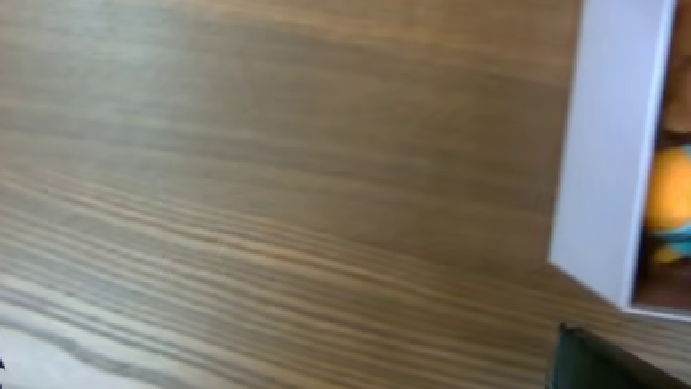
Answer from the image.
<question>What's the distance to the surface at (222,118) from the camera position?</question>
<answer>35.7cm, roughly.</answer>
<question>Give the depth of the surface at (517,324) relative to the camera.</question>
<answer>37.6cm or so.</answer>
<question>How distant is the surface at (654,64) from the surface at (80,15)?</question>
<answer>32.1cm</answer>
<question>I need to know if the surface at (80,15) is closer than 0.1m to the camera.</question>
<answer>no</answer>
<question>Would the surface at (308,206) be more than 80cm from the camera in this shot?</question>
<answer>no</answer>
